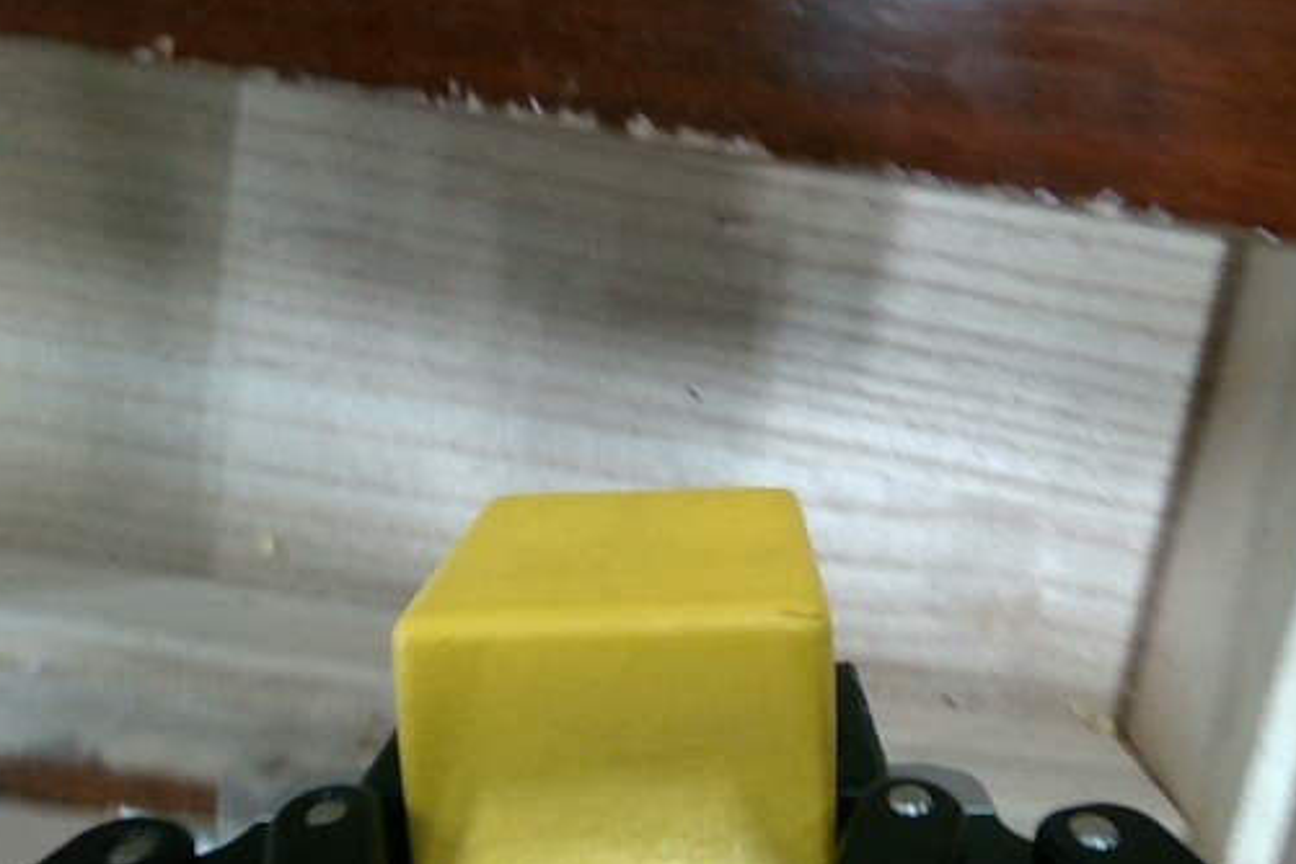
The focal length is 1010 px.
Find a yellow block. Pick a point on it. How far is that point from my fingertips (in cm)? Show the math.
Where the fingertips would meet: pixel (644, 710), depth ≈ 16.4 cm
Yellow block: pixel (614, 679), depth ≈ 11.7 cm
Forward = object depth - fingertip depth = 11.7 - 16.4 = -4.7 cm
Right of the fingertips ≈ 0.0 cm
Down from the fingertips ≈ -2.1 cm
Total distance = √(forward² + right² + down²) = √((-4.7)² + 0.0² + (-2.1)²) = 5.1 cm
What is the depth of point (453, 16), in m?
0.140
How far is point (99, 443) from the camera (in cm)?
23.6
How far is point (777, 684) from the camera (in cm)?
11.7
